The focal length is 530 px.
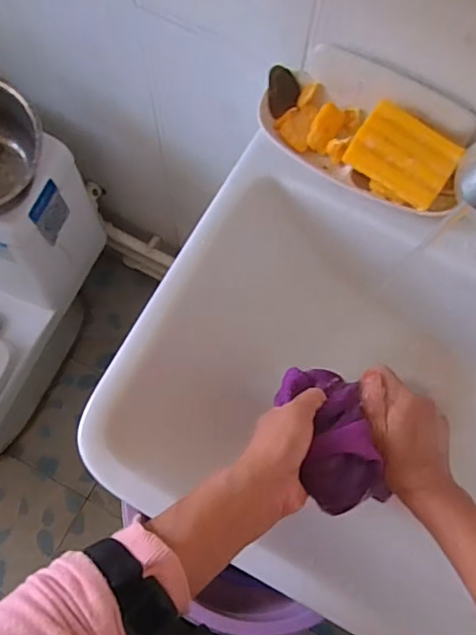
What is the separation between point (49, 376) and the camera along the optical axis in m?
1.381

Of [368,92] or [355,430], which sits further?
[368,92]

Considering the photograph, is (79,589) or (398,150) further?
(398,150)

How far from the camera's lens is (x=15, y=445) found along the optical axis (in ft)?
4.384

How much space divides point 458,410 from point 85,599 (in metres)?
0.514

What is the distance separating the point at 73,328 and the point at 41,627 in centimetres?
119.6

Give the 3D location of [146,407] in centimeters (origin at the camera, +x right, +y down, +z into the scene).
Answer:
(-9.0, 8.8, 50.2)

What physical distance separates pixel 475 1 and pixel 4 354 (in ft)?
2.827

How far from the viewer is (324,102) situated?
0.558 metres

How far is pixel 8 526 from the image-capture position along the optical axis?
4.133ft

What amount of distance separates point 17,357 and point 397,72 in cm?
80.3

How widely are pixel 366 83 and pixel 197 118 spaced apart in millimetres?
274

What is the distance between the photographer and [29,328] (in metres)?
1.012

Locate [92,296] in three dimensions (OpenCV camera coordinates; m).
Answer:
(-0.392, -0.053, 1.422)

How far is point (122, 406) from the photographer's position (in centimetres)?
48.1

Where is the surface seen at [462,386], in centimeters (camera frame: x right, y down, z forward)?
(27.1, 8.6, 64.8)

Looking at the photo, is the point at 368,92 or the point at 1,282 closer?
the point at 368,92

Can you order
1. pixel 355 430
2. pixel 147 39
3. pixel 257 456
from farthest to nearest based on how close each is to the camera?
pixel 147 39 > pixel 355 430 > pixel 257 456

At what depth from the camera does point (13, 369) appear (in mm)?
1010

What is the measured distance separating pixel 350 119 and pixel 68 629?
0.508 meters

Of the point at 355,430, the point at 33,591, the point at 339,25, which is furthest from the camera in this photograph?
the point at 339,25

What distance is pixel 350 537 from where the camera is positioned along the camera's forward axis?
0.655 metres

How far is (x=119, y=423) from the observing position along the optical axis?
477mm
